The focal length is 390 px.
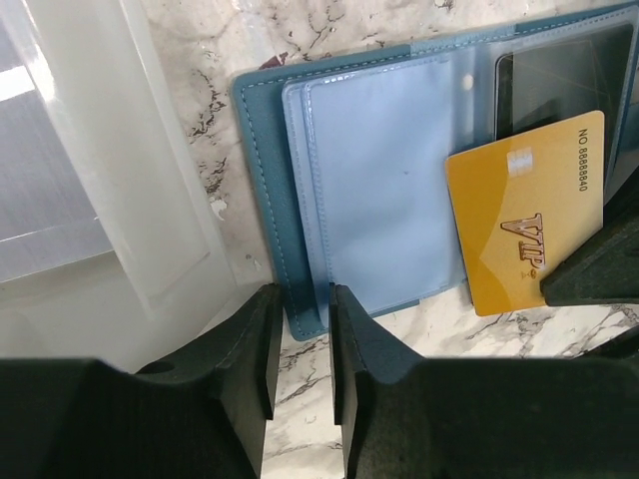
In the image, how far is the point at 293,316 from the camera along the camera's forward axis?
0.158 metres

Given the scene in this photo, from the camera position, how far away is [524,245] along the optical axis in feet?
0.520

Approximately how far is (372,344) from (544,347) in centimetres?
18.8

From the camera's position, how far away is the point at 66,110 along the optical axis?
0.107m

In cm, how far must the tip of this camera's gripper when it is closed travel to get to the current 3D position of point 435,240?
5.8

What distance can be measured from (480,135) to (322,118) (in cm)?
6.0

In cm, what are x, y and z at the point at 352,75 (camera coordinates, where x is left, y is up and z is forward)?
(-1.0, 5.4, 12.4)

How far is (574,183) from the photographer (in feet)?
0.475

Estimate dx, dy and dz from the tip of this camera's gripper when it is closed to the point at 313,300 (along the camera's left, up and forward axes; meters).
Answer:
(-0.003, -0.004, 0.008)

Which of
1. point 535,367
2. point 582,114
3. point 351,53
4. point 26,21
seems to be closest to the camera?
point 535,367

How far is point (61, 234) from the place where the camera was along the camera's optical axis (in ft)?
0.393

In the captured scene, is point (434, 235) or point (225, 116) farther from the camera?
point (434, 235)

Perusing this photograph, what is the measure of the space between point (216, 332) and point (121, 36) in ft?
0.272

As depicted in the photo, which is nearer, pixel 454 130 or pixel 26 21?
pixel 26 21

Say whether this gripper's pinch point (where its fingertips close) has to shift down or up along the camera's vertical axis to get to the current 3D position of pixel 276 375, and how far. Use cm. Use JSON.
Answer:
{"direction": "down", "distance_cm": 2.6}

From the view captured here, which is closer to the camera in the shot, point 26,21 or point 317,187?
point 26,21

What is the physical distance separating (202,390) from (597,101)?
170mm

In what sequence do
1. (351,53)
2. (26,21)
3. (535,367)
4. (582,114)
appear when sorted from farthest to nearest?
1. (582,114)
2. (351,53)
3. (26,21)
4. (535,367)

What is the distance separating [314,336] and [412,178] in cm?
7.7

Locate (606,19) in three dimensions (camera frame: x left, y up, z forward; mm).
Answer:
(-102, 81, 140)

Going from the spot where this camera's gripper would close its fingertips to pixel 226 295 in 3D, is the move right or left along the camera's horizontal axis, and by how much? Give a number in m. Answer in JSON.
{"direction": "left", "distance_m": 0.030}

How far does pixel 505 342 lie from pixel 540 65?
14.2 centimetres

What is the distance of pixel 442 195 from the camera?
151 millimetres

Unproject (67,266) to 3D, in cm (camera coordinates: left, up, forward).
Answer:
(8.2, -0.7, 12.4)

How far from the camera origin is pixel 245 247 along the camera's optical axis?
142 mm

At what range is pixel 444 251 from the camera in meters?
0.164

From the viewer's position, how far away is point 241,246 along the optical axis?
14.1cm
